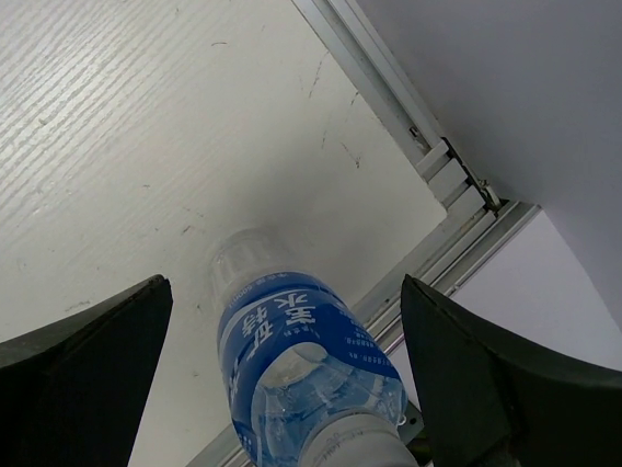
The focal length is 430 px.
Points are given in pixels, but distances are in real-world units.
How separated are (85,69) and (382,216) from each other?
0.698 feet

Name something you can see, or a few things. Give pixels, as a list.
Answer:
- clear bottle [292, 348]

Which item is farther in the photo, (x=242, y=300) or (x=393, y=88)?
(x=393, y=88)

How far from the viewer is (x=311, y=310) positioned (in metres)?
0.159

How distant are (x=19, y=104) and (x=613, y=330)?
20.31 inches

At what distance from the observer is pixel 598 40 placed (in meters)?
0.208

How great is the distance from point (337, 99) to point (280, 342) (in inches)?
7.49

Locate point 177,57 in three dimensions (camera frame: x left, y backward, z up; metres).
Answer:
(0.079, -0.254, 0.105)

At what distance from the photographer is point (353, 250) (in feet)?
1.039

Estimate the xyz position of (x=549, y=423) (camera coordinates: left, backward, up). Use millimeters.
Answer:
(-34, -61, -27)

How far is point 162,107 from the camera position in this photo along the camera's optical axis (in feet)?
0.847

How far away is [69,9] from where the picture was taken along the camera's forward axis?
0.765 ft

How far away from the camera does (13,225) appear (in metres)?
0.249

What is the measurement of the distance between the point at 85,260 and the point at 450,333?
0.785 ft

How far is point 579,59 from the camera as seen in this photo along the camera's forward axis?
0.223 metres

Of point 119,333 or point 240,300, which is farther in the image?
point 240,300

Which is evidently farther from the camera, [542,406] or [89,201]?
[89,201]

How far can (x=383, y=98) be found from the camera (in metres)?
0.314
